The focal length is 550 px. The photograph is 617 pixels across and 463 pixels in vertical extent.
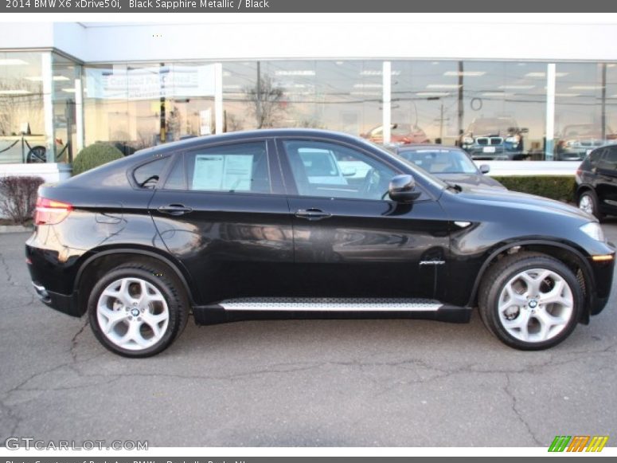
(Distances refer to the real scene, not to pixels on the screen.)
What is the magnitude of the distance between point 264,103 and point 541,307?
13063 mm

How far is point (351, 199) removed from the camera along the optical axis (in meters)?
4.15

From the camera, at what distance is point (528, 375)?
12.5 feet

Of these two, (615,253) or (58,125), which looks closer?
(615,253)

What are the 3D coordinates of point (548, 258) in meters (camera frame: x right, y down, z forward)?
(1.82, 0.20, 4.12)

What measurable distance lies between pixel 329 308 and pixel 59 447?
6.48 feet

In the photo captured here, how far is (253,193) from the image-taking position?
4.18m

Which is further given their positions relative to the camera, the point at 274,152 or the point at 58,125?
the point at 58,125

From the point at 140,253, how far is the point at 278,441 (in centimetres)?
183

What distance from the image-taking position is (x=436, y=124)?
53.6 feet

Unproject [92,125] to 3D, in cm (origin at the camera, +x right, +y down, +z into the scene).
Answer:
(-627, -308, 1597)

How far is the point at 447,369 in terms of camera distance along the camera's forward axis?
3922 millimetres

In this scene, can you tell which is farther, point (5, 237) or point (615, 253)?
point (5, 237)

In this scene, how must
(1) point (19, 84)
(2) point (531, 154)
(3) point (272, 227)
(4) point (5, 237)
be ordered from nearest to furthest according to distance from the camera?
1. (3) point (272, 227)
2. (4) point (5, 237)
3. (1) point (19, 84)
4. (2) point (531, 154)

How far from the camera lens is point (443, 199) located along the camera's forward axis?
13.7 ft

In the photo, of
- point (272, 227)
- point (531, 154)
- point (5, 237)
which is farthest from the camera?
point (531, 154)

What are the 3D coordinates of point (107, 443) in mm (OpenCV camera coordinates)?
(-1127, 1190, 3076)

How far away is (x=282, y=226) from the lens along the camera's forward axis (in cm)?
408

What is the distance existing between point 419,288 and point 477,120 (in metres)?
13.5

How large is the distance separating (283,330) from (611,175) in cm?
790

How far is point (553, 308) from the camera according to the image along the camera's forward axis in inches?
166

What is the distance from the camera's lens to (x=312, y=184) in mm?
4232

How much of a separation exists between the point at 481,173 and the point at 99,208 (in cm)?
708
